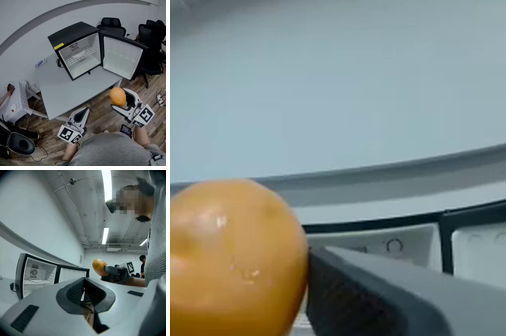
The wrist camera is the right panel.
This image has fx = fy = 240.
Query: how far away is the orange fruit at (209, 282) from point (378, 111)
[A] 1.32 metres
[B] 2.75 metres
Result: A
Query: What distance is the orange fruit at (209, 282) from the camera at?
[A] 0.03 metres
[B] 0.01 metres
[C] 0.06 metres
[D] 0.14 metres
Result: C
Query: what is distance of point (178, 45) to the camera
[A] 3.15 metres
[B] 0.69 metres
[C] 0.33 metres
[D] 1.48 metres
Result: D
